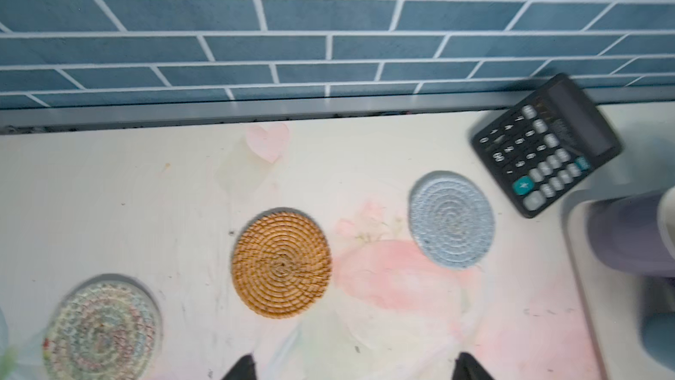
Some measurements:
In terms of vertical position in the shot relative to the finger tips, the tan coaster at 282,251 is further up.
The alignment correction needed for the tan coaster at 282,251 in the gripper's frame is 75 mm left and 105 mm down.
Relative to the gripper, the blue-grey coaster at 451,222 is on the right.
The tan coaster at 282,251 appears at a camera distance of 319 mm.
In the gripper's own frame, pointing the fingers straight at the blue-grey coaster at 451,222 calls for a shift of 121 mm right and 95 mm down.
